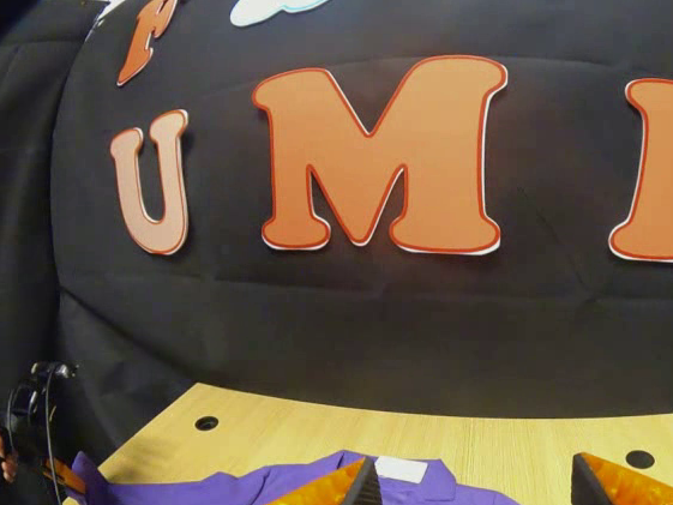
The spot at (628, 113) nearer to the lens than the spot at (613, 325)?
Yes
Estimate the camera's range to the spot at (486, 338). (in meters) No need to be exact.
0.55 m
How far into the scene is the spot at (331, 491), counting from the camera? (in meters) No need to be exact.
0.11 m
